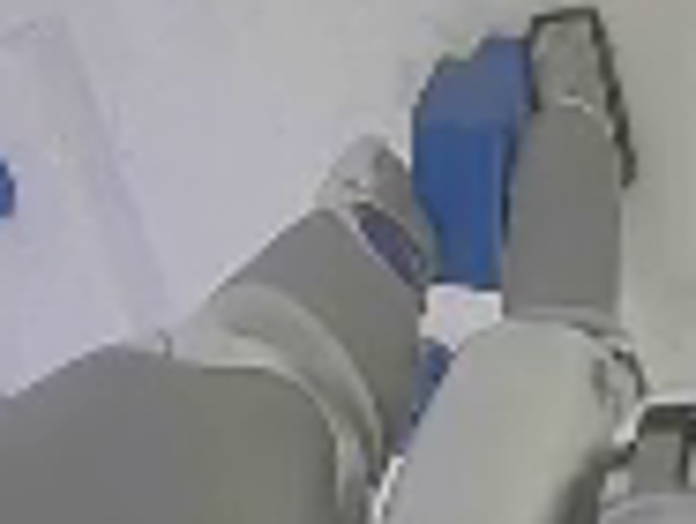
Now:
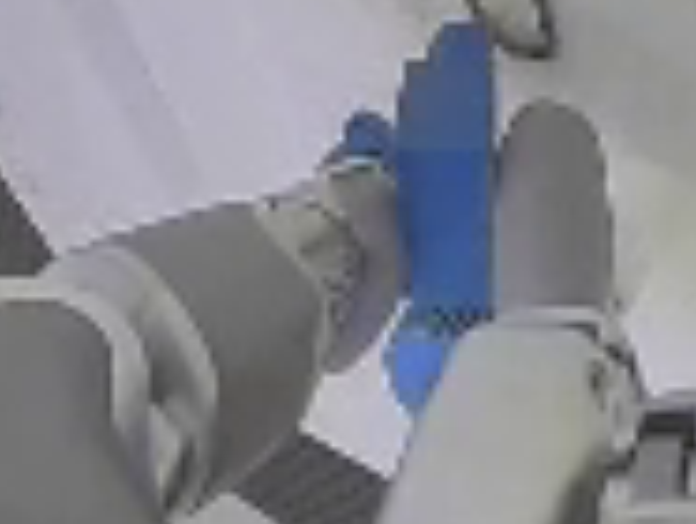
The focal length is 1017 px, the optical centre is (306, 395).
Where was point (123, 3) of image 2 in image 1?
[175, 277]
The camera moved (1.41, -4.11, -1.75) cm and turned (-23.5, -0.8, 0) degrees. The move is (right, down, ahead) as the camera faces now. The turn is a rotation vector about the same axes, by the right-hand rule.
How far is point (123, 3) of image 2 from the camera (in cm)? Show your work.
In image 1: (175, 277)
Lens distortion: too large to triangulate
Estimated depth ≈ 22.1 cm
